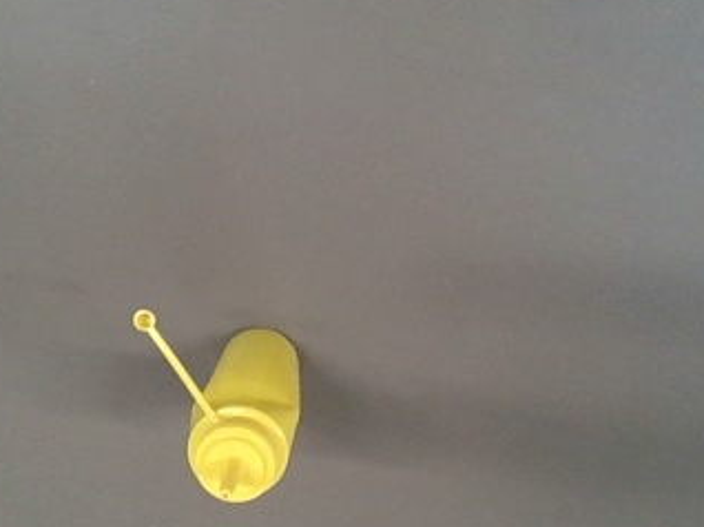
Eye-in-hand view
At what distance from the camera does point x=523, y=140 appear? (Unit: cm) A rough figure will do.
51 centimeters.

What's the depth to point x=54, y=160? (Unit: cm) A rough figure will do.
Maybe 50 centimeters.

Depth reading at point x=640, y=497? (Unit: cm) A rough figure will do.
Looks like 56 centimeters.

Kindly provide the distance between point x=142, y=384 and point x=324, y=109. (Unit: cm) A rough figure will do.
It comes to 21 centimeters.

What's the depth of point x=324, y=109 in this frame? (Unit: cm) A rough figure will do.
About 50 centimeters from the camera.

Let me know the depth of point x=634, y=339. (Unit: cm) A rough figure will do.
Close to 54 centimeters.

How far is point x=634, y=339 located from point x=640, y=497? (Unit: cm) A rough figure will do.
Best guess: 11 centimeters.

